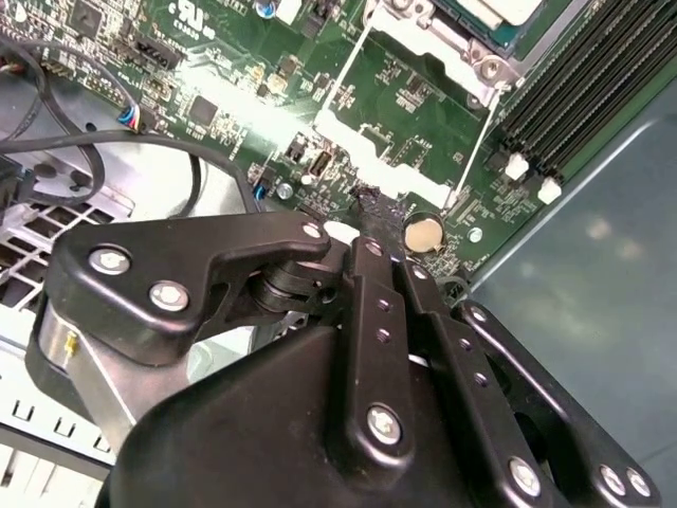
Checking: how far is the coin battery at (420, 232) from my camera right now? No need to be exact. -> Around 21 cm
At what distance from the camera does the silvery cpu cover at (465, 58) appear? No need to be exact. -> Around 17 cm
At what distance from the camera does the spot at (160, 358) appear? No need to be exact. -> Around 7 cm
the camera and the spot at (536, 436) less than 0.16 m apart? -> Yes
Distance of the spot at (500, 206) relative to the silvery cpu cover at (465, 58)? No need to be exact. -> Around 8 cm
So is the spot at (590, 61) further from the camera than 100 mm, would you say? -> Yes
